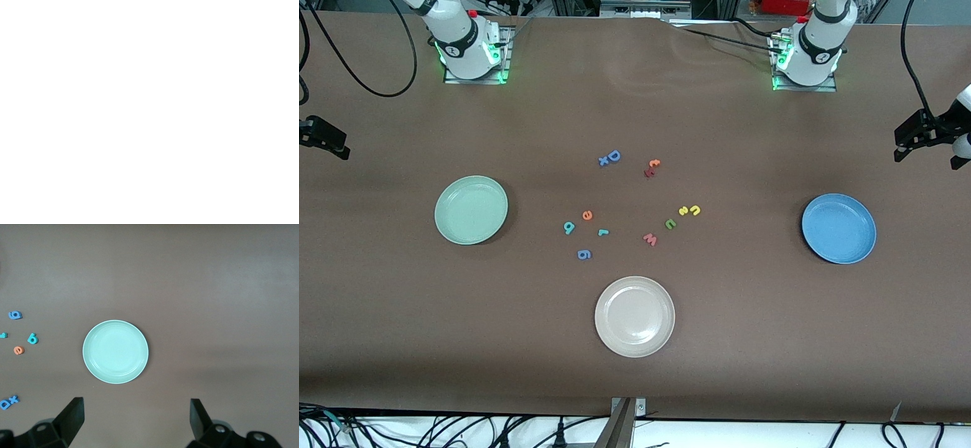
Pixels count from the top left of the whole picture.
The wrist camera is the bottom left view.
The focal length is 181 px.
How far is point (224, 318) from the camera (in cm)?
55.8
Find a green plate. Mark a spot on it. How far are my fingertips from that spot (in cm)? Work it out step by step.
Where the fingertips would meet: at (138, 402), depth ≈ 16.4 cm
Green plate: at (115, 351), depth ≈ 56.6 cm
Forward = object depth − fingertip depth = 56.6 − 16.4 = 40.2 cm
Right of the fingertips ≈ -9.9 cm
Down from the fingertips ≈ -1.3 cm
Distance = √(forward² + right² + down²) = √(40.2² + (-9.9)² + (-1.3)²) = 41.4 cm
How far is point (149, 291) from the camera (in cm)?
54.4
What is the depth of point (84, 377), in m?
0.58
